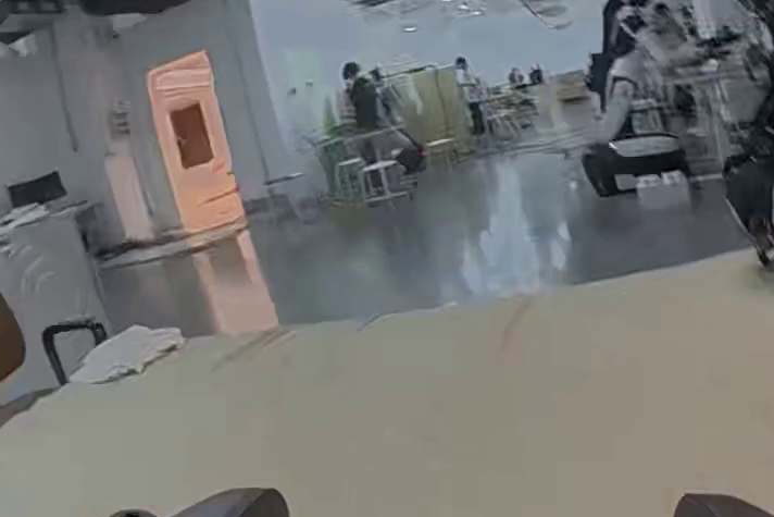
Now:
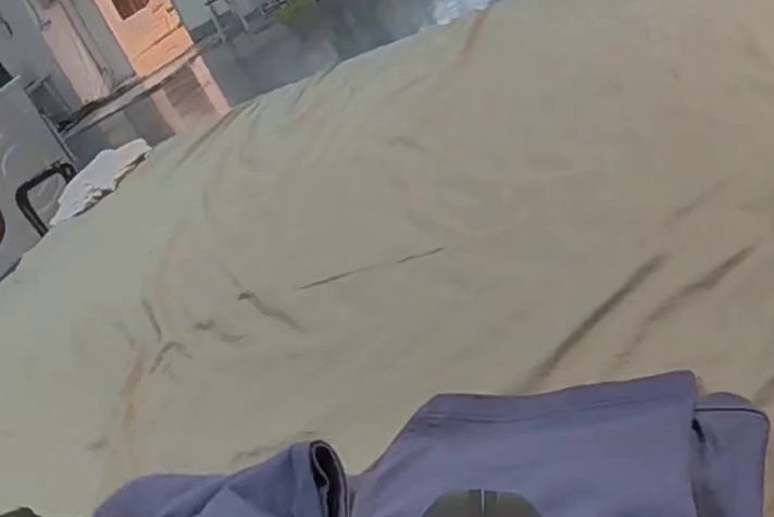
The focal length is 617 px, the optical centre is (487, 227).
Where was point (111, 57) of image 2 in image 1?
[163, 204]
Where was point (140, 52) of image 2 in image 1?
[193, 206]
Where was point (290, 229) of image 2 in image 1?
[305, 499]
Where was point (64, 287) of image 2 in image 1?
[73, 464]
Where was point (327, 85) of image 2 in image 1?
[364, 338]
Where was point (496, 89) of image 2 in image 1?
[522, 401]
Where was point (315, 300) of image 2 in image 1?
out of view
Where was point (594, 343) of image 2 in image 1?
out of view
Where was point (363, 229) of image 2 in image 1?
out of view
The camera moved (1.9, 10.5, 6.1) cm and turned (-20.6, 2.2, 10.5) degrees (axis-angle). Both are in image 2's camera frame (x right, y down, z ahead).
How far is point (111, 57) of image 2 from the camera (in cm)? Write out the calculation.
Same point in image 1: (163, 204)
Lens distortion: too large to triangulate
Depth ≈ 664.5 cm
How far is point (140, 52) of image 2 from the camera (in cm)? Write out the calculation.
Same point in image 1: (193, 206)
Lens distortion: too large to triangulate
Depth ≈ 671.0 cm
